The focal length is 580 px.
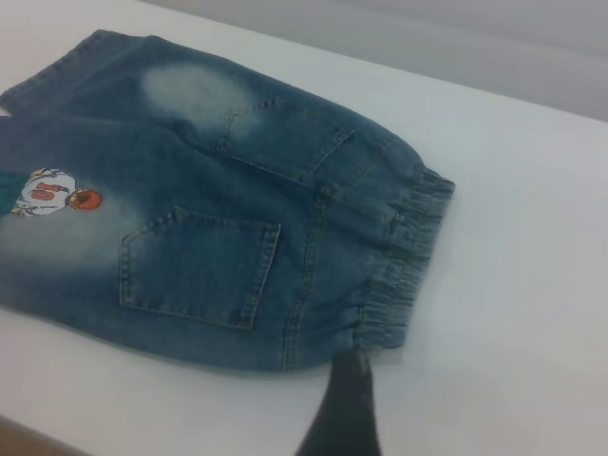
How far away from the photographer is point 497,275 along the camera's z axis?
537mm

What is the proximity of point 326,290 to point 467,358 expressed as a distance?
12.8 cm

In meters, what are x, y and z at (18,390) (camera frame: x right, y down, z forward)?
(-0.211, 0.119, 0.439)

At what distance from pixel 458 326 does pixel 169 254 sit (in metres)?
0.258

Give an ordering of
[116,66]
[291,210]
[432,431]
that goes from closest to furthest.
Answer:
1. [432,431]
2. [291,210]
3. [116,66]

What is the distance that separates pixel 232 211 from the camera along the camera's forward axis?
54.3cm

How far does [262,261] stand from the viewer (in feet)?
1.672

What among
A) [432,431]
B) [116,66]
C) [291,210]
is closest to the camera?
[432,431]

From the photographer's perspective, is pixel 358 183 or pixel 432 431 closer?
pixel 432 431

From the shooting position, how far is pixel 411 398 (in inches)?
17.78

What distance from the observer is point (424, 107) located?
28.14 inches

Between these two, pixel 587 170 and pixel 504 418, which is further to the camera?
pixel 587 170

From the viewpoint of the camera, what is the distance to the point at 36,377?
446mm

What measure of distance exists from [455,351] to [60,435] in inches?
12.24

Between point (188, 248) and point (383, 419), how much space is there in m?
0.220

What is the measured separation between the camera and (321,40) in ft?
2.802

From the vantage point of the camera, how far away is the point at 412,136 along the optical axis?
677mm

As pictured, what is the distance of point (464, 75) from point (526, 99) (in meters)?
0.090

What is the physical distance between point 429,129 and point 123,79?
0.362 meters

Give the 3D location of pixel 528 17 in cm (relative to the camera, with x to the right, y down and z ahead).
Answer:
(28.6, -26.9, 72.6)

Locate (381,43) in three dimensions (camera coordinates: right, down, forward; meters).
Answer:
(0.117, -0.271, 0.827)

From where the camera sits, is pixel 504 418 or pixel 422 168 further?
pixel 422 168

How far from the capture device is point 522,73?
0.777m
